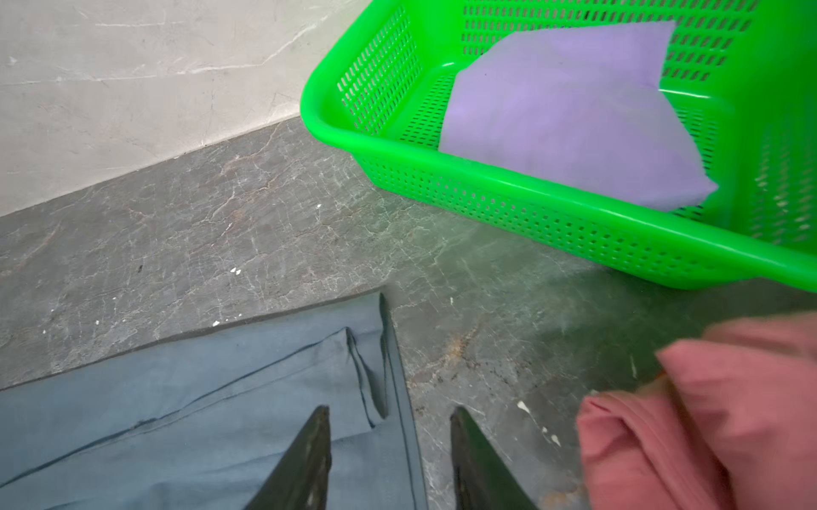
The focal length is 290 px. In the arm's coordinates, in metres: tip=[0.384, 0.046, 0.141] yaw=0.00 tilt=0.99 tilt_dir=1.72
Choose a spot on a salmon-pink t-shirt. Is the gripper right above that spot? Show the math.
Salmon-pink t-shirt: pixel (707, 420)
Going straight down, the gripper lands at: (428, 421)
Offset right in the picture: about 0.120 m
Offset up in the picture: about -0.001 m
Picture right, in the arm's axes = (cos(yaw), sin(yaw)) = (cos(0.00), sin(0.00)) = (1.000, 0.000)
Picture up, in the arm's axes = (-sin(yaw), cos(yaw)) = (0.000, 1.000)
Move = offset right * picture right + offset up * picture up = 0.120 * (1.000, 0.000) + (-0.001) * (0.000, 1.000) = (0.120, -0.001) m
New position = tip + move = (0.384, 0.046) + (0.120, -0.001) = (0.504, 0.045) m
Distance to move = sqrt(0.120^2 + (-0.001)^2) = 0.120 m
Lined up (within 0.02 m)? 0.120 >= 0.02, so no
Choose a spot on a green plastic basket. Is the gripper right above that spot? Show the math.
Green plastic basket: pixel (398, 150)
Going straight down, the gripper lands at: (428, 421)
Offset right in the picture: about 0.000 m
Offset up in the picture: about 0.148 m
Picture right, in the arm's axes = (cos(yaw), sin(yaw)) = (cos(0.00), sin(0.00)) = (1.000, 0.000)
Picture up, in the arm's axes = (-sin(yaw), cos(yaw)) = (0.000, 1.000)
Move = offset right * picture right + offset up * picture up = 0.000 * (1.000, 0.000) + 0.148 * (0.000, 1.000) = (0.000, 0.148) m
New position = tip + move = (0.384, 0.046) + (0.000, 0.148) = (0.384, 0.194) m
Distance to move = sqrt(0.000^2 + 0.148^2) = 0.148 m
Lined up (within 0.02 m)? 0.148 >= 0.02, so no
